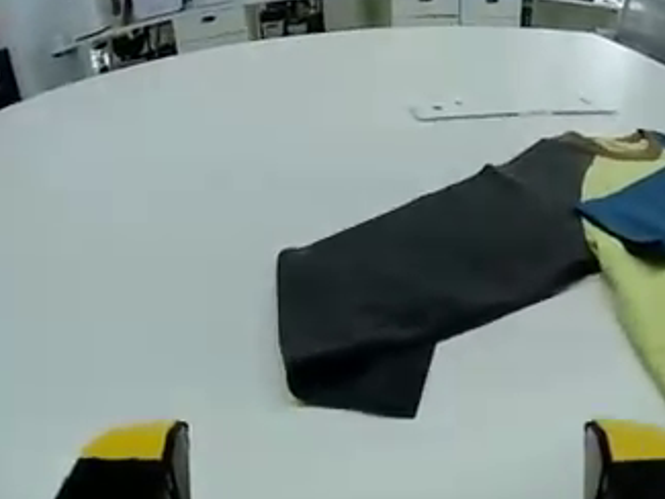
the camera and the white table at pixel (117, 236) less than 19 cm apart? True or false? False.
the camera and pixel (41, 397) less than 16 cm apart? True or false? False.
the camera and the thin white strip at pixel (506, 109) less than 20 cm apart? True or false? False.
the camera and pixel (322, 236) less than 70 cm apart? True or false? True.
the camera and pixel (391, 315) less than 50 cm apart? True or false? True.
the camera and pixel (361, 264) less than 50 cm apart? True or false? True.
